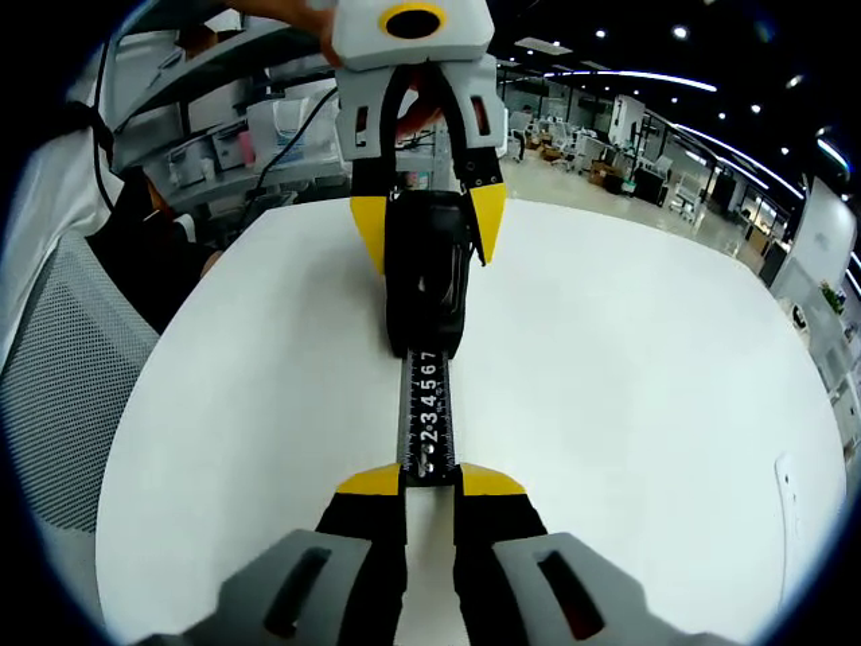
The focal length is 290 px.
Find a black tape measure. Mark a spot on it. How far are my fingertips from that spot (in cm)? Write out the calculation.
Where the fingertips would meet: at (444, 462), depth ≈ 12.5 cm
Black tape measure: at (425, 407), depth ≈ 13.7 cm
Forward = object depth - fingertip depth = 13.7 - 12.5 = 1.2 cm
Right of the fingertips ≈ -0.9 cm
Down from the fingertips ≈ -2.5 cm
Straight-line distance = sqrt(forward^2 + right^2 + down^2) = sqrt(1.2^2 + (-0.9)^2 + (-2.5)^2) = 2.9 cm
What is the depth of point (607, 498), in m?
0.113
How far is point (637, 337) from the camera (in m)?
0.198
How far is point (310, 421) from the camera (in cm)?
14.2
